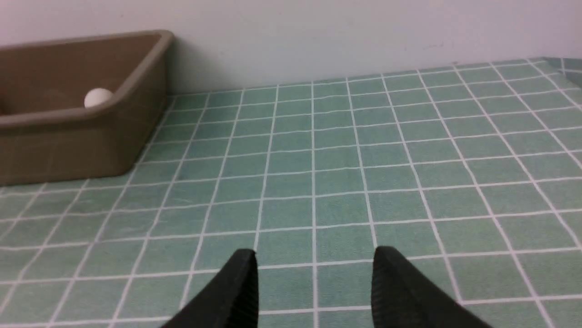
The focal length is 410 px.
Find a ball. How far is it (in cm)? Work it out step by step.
Position in the image: (96, 94)
Opposite edges: (84, 101), (110, 91)
Size in the image = √((110 - 84)² + (101 - 91)²) = 28 px
Physical size ≈ 3.4 cm
Distance = focal length × physical size / size in the image = 410 × 3.4 / 28 = 49.8 cm
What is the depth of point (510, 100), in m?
0.477
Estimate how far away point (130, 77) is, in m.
0.412
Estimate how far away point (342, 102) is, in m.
0.519
